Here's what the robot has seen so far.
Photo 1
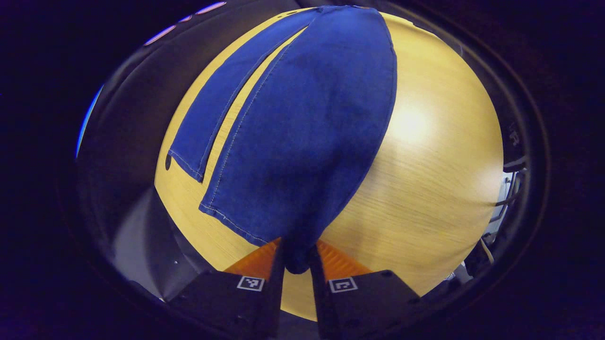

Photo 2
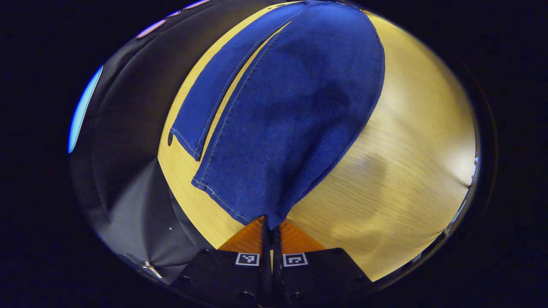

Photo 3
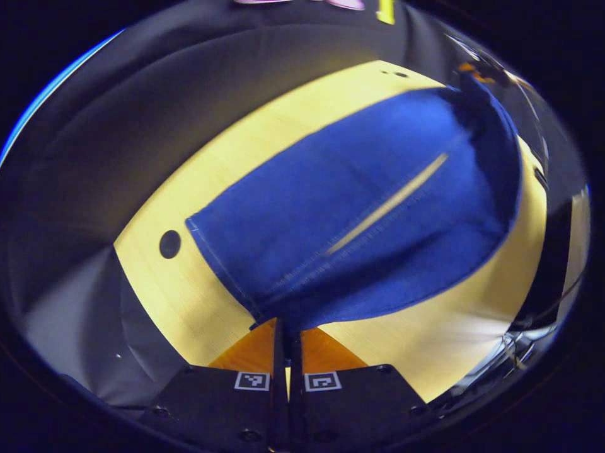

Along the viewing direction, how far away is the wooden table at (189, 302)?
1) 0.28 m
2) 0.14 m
1) 0.28 m
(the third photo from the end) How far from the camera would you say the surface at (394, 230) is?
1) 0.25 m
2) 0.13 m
2) 0.13 m
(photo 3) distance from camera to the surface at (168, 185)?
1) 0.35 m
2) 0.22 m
1) 0.35 m
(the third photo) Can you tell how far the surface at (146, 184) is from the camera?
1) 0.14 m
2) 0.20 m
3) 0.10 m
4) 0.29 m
4) 0.29 m
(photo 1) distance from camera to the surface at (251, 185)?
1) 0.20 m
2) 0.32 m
1) 0.20 m
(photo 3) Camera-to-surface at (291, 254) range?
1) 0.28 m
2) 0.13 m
1) 0.28 m
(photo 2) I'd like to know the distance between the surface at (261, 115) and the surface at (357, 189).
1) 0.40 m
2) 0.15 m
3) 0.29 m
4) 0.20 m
2) 0.15 m
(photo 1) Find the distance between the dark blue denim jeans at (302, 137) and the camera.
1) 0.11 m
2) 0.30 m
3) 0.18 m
3) 0.18 m
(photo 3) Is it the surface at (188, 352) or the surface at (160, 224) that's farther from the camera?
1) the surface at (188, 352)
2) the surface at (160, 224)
2) the surface at (160, 224)
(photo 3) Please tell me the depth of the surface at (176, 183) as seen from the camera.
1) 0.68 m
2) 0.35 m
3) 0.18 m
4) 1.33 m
2) 0.35 m
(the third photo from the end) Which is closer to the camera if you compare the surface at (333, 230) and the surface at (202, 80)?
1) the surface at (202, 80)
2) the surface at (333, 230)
2) the surface at (333, 230)
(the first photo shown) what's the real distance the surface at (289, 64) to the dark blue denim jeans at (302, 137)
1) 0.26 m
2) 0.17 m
2) 0.17 m
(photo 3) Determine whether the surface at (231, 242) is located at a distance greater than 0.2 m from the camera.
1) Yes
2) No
1) Yes
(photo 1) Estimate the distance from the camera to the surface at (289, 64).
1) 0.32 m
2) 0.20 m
2) 0.20 m
